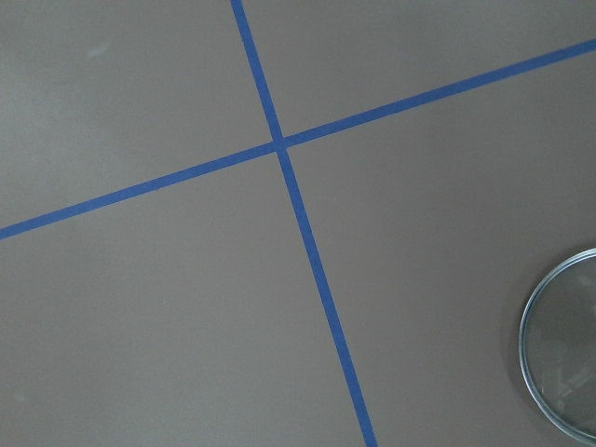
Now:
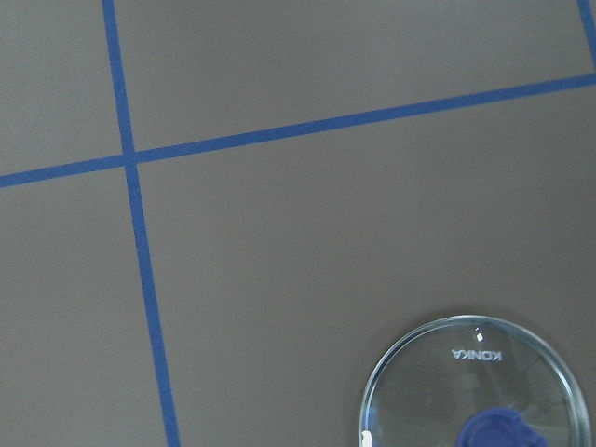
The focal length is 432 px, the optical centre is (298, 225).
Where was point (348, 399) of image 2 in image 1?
[506, 331]
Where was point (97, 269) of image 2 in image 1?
[266, 245]
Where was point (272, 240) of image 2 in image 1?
[418, 200]
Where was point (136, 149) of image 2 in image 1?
[284, 135]
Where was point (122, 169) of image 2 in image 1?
[274, 154]
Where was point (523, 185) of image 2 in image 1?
out of view
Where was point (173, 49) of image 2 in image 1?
[303, 40]
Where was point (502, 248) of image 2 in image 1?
out of view
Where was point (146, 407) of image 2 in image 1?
[327, 358]
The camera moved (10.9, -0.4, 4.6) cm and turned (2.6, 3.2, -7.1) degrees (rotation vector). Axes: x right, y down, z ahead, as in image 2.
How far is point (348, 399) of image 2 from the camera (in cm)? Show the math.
Match in image 1: (506, 331)
Lens distortion: small
Without the rotation = (506, 331) rotated by (-2.6, -3.2, 7.1) degrees = (464, 372)
Disparity in x = 464 − 348 = 116 px
Pixels from centre = 464 − 298 = 166 px
Depth = (focal length × move right − pixels from centre × move ahead) / disparity = (432 × 10.9 − 166 × 4.6) / 116 = (4708.8 − 763.6) / 116 = 3945.2 / 116 = 34.0 cm
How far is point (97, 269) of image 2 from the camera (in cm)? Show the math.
Match in image 1: (266, 245)
Lens distortion: small
Without the rotation = (266, 245) rotated by (-2.6, -3.2, 7.1) degrees = (238, 259)
Disparity in x = 238 − 97 = 141 px
Pixels from centre = 238 − 298 = -60 px
Depth = (focal length × move right − pixels from centre × move ahead) / disparity = (432 × 10.9 − (-60) × 4.6) / 141 = (4708.8 − (-276)) / 141 = 4984.8 / 141 = 35.4 cm
